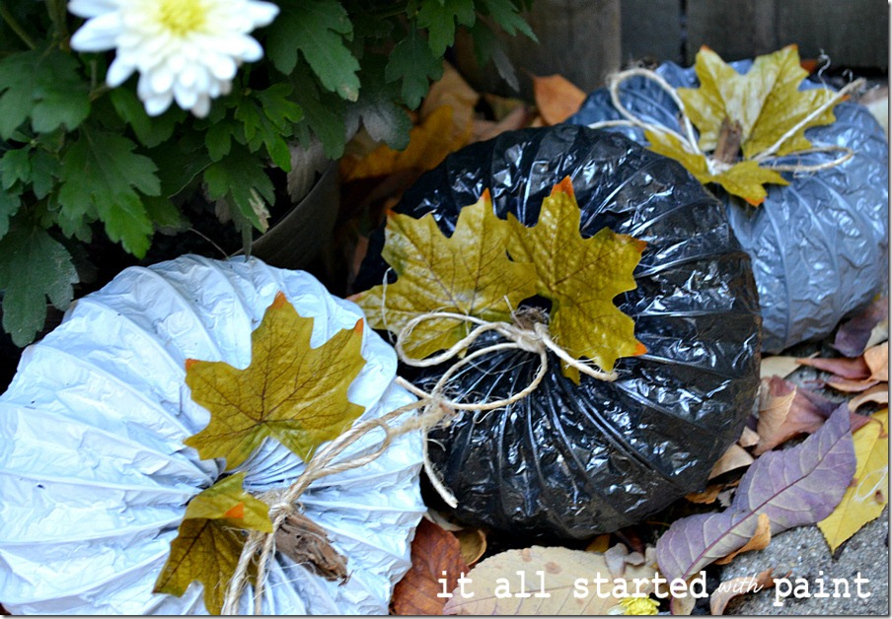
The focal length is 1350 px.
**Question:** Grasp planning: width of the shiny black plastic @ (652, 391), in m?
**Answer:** about 0.20 m

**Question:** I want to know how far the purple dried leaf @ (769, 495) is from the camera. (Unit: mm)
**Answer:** about 687 mm

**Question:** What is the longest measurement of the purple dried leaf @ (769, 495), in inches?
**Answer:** about 5 in

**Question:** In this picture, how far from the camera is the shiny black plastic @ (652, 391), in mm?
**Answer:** about 651 mm

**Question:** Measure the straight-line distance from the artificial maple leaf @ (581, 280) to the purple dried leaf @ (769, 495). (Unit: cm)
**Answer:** about 15 cm

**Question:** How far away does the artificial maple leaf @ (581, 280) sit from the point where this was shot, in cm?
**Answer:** about 65 cm

